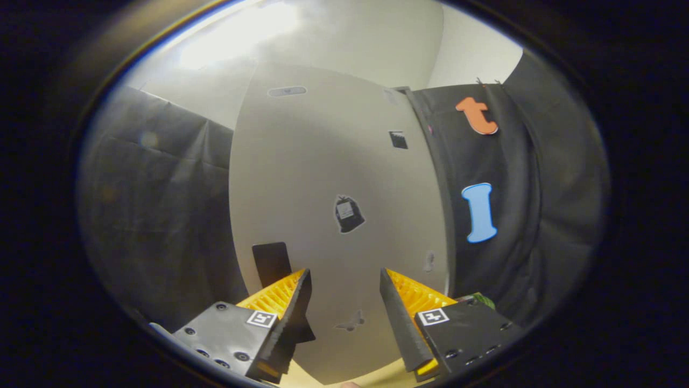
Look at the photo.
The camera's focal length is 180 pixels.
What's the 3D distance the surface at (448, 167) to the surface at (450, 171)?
2.0 cm
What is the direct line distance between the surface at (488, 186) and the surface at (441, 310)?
80.2 cm
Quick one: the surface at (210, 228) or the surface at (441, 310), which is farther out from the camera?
The surface at (210, 228)
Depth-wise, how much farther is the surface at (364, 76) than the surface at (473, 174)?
78.8 cm
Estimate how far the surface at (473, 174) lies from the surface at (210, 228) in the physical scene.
126.1 cm
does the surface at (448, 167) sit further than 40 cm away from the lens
Yes
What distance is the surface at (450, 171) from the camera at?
70.9 cm
